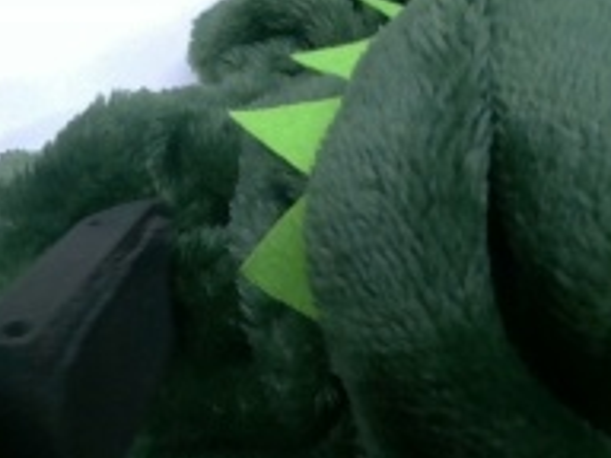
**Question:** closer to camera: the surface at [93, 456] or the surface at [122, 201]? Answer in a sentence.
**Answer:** In this photo, of the surface at [93, 456] and the surface at [122, 201], the one closer to the camera is the surface at [93, 456].

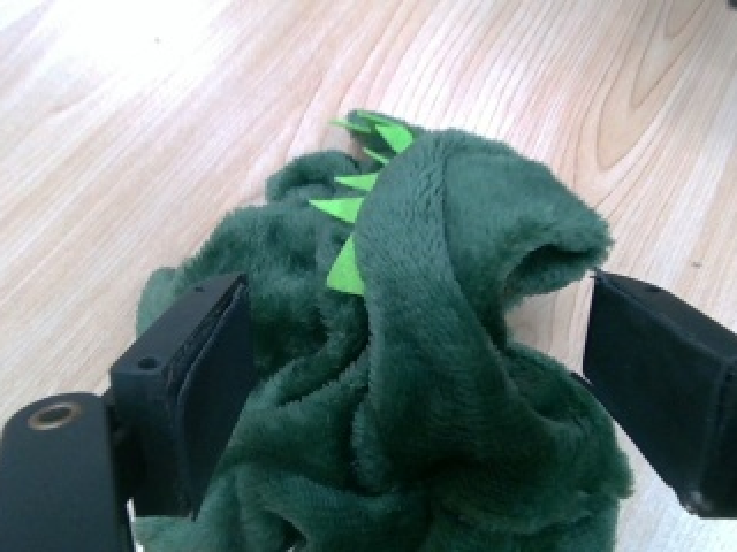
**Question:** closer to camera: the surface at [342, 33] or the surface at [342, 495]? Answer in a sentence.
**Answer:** In this photo, of the surface at [342, 33] and the surface at [342, 495], the one closer to the camera is the surface at [342, 495].

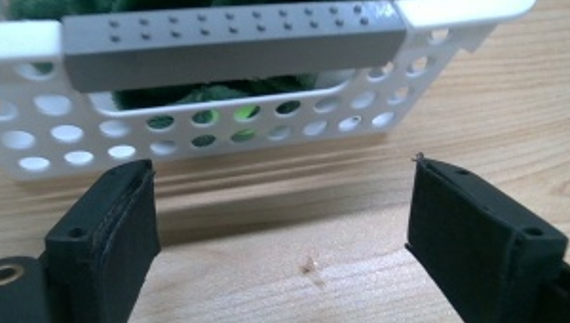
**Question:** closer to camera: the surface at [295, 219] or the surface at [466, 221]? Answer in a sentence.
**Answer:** In this photo, of the surface at [295, 219] and the surface at [466, 221], the one closer to the camera is the surface at [466, 221].

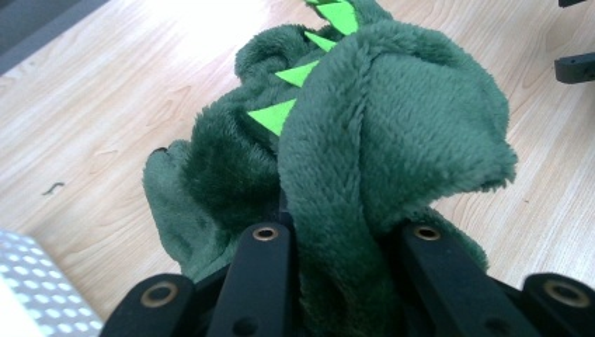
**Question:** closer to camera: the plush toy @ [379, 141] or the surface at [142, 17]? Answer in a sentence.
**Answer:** In this photo, of the plush toy @ [379, 141] and the surface at [142, 17], the one closer to the camera is the plush toy @ [379, 141].

